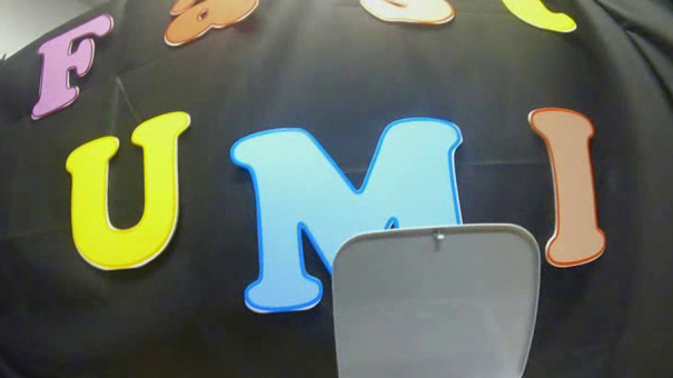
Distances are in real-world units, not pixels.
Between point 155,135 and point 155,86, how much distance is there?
5.14 inches

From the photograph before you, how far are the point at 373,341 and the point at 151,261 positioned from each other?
1.298 ft

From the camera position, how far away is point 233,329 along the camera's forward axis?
1.554ft

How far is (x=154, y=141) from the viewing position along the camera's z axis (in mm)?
552

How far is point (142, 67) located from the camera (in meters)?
0.617

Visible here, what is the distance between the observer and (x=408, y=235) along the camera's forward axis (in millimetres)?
287

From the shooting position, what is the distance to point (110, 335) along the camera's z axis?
0.483 meters

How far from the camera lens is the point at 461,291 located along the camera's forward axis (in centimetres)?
27.8

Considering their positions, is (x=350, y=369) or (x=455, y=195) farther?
(x=455, y=195)

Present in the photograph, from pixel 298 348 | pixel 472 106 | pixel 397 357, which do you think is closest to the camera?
pixel 397 357

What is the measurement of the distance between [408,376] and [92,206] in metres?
0.592

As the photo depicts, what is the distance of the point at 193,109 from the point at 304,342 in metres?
0.469

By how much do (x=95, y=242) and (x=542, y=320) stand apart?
77.1 cm

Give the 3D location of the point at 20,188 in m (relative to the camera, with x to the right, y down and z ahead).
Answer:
(-0.667, -0.059, 0.552)

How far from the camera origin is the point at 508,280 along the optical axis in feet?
0.885

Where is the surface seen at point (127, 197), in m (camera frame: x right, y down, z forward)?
(-0.350, -0.001, 0.533)

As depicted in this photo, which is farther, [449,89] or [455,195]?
[449,89]

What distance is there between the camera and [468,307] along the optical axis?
0.906ft

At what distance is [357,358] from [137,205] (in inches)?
17.79

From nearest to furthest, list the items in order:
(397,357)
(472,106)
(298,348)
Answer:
(397,357) < (298,348) < (472,106)

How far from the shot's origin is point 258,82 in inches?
22.25

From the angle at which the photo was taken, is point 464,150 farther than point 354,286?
Yes

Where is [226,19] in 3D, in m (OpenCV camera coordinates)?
(-0.192, -0.412, 0.632)
